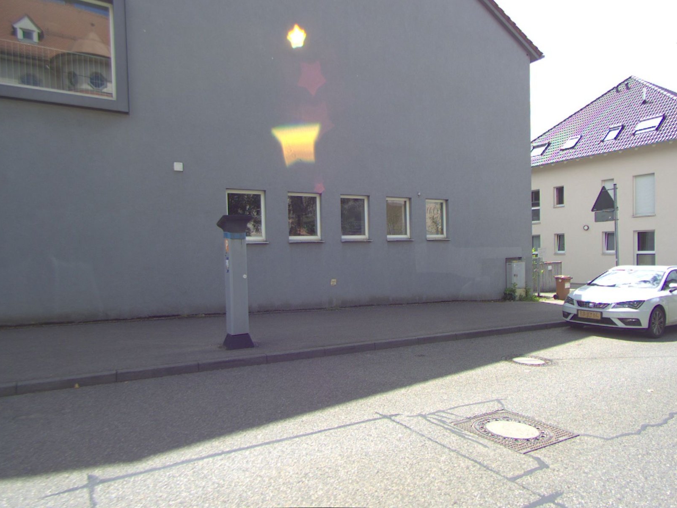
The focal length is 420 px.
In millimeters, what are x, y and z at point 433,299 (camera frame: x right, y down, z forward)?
(2868, 1321, 12726)

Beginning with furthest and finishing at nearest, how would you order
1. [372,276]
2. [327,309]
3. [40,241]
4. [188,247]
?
[372,276] → [327,309] → [188,247] → [40,241]

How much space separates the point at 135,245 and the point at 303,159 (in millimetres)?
4566

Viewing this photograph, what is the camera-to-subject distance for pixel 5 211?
7.46 metres

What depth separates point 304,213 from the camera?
21909 mm

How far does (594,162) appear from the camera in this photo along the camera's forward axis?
82.5 feet

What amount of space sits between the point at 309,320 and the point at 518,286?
9962 mm

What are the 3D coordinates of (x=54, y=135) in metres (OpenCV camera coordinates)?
(-5.48, -2.19, 7.87)

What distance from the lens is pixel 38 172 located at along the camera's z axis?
7.73m

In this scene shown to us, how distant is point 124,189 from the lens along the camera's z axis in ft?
27.9

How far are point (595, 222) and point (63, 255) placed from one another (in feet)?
88.2

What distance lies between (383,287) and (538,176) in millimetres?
20609

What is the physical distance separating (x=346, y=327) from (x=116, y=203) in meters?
5.31

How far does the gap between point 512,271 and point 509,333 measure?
7664 millimetres

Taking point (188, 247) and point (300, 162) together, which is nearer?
point (188, 247)

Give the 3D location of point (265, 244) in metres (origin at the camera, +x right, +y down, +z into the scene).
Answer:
(-1.82, -0.23, 10.25)

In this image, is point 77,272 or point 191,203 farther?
point 191,203

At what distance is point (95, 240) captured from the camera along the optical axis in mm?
8243

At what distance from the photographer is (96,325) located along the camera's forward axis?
282 inches

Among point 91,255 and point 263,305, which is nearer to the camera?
point 91,255

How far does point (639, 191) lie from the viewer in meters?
23.4

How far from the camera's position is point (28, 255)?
7.65 m

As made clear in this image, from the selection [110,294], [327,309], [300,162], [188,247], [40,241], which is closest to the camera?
[40,241]
